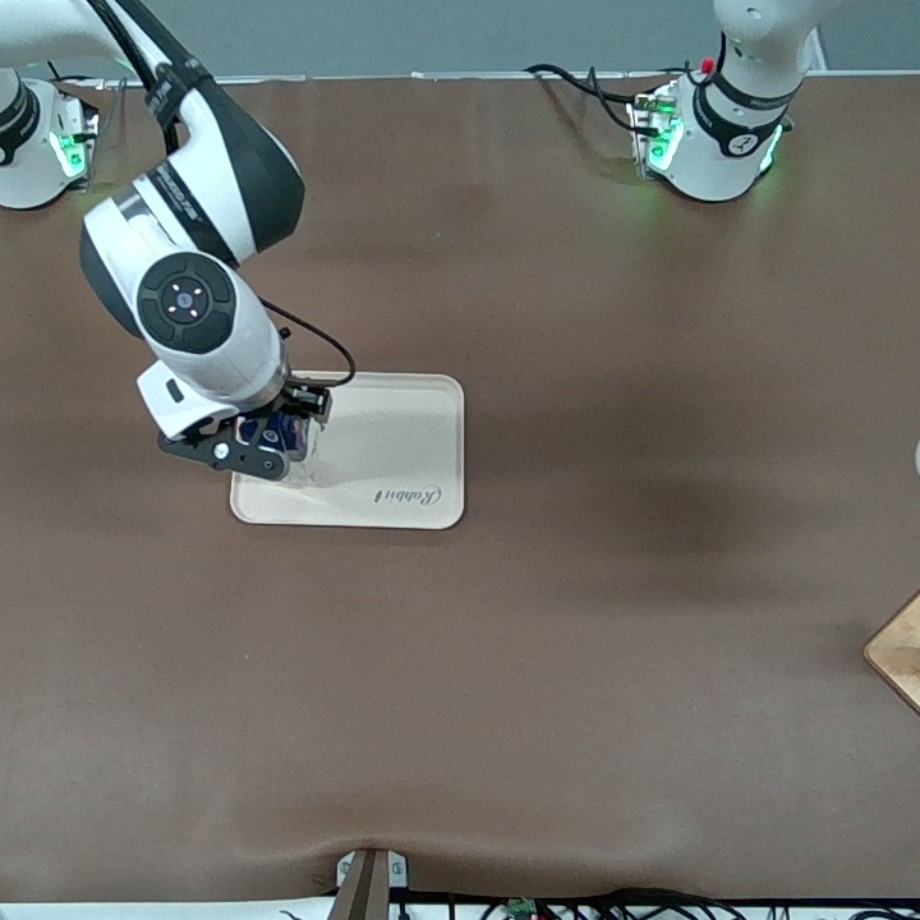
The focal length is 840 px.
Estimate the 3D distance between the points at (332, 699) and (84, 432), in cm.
49.4
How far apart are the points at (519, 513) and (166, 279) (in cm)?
66.0
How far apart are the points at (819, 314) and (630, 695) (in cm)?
61.5
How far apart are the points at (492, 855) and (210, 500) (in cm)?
55.1
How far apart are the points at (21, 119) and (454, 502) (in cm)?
79.1
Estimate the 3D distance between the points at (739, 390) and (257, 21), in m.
1.954
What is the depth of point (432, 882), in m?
0.944
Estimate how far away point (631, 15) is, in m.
2.432
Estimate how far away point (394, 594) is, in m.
1.065
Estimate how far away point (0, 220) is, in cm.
128.1
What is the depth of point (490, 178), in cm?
128.1
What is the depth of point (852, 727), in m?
1.000
